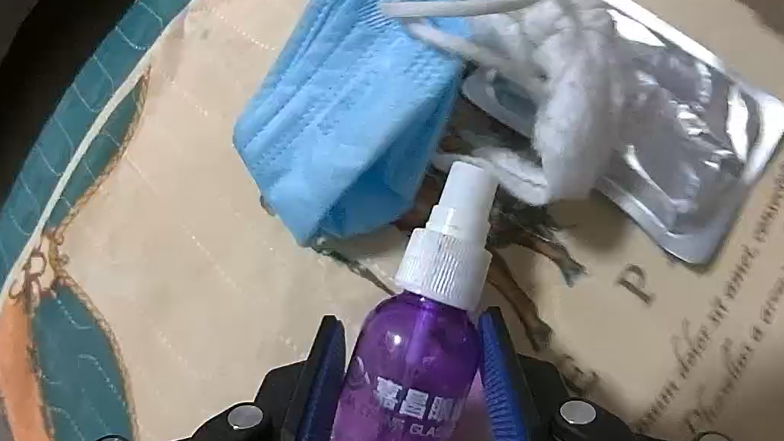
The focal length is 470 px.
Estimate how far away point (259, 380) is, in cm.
14.7
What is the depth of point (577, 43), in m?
0.114
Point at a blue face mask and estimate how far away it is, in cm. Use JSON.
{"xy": [339, 133], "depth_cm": 12.4}
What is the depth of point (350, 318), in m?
0.146
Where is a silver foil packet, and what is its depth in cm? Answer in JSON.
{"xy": [702, 133], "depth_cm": 12.4}
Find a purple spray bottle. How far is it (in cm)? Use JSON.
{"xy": [415, 359], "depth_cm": 10.0}
